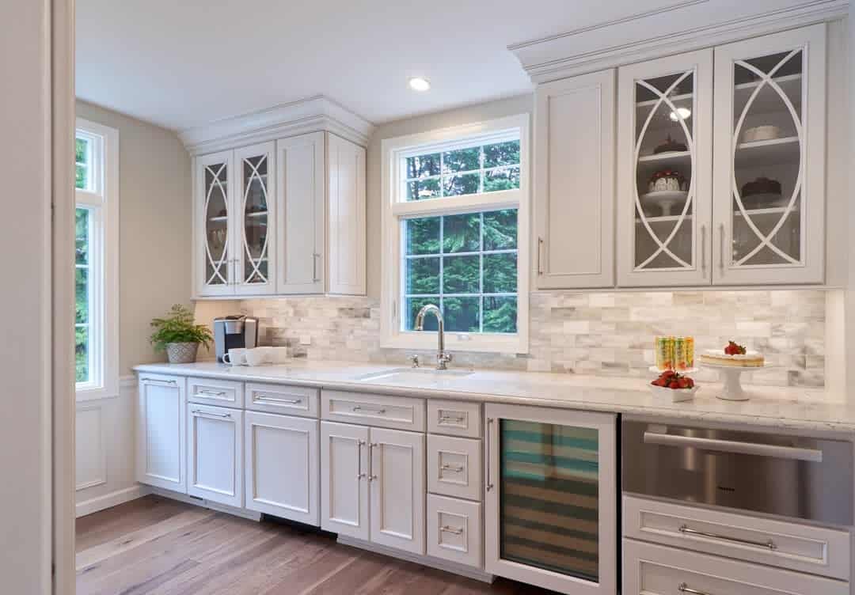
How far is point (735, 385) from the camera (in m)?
2.14
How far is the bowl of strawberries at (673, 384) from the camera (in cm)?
210.0
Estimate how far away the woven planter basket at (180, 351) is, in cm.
362.1
